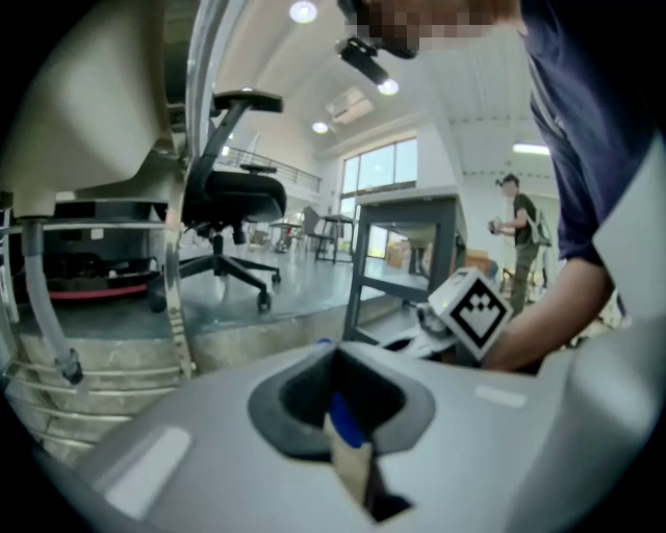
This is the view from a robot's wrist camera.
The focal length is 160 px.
In this image, the depth of point column 203, row 233 is roughly 0.6 meters.
In camera coordinates, point column 427, row 154 has a depth of 3.5 meters.
Out of point column 453, row 295 and point column 334, row 284, closest to the camera is point column 453, row 295.
From the lens, point column 231, row 149 is about 4.0 meters away.
Point column 300, row 247 has a depth from the camera of 4.0 meters.
From the viewpoint of this photo, point column 296, row 271 is 1.4 meters away.
Point column 334, row 284 and point column 296, row 271 sit about 0.5 meters from each other.
Between point column 453, row 295 and point column 300, row 247, the distance is 4.0 meters.
